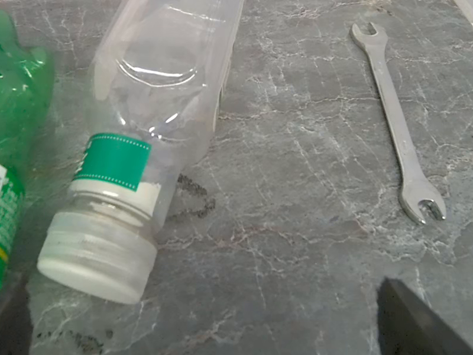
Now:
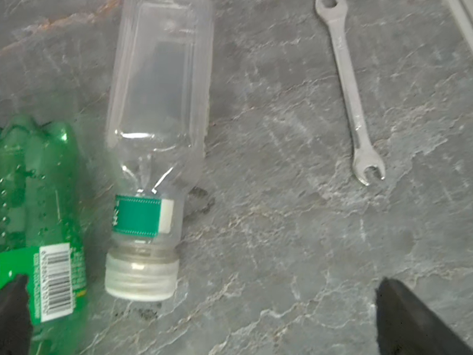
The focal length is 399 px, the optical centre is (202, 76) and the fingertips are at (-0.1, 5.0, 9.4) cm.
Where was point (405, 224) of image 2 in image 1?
out of view
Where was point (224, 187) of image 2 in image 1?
[230, 190]
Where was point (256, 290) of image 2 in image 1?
[262, 341]
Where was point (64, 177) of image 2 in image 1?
[24, 104]
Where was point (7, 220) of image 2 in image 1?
out of view
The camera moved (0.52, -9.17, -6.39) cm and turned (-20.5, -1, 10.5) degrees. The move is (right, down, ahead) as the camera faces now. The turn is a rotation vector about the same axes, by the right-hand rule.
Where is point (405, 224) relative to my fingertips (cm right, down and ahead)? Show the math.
Match in image 1: out of view, so can't triangulate
Estimated depth ~ 25.6 cm
Right of the camera ~ 13.0 cm
Down from the camera ~ 8.9 cm
From the fingertips = (right, down, depth) - fingertips = (13.0, 8.9, 25.6) - (-0.1, 5.0, 9.4) = (13.1, 3.9, 16.2) cm
Between the fingers? no
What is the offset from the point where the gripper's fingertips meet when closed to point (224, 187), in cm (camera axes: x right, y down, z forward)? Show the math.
Match in image 1: (230, 190)
Lens distortion: small
With the camera's turn undone = (230, 190) rotated by (20.5, 1, -10.5) degrees = (243, 38)
Shift in y = 38 - 187 = -149 px
Pixels from centre = 38 - 76 = -38 px
Depth = (focal length * move down - pixels from centre * move ahead) / shift = (399 * (-9.17) - (-38) * (-6.39)) / (-149) = (-3658.83 - 242.82) / (-149) = -3901.65 / (-149) = 26.2 cm
Right of the camera ~ 1.4 cm
Down from the camera ~ 6.8 cm
From the fingertips = (right, down, depth) - fingertips = (1.4, 6.8, 26.2) - (-0.1, 5.0, 9.4) = (1.5, 1.8, 16.8) cm
Between the fingers? no
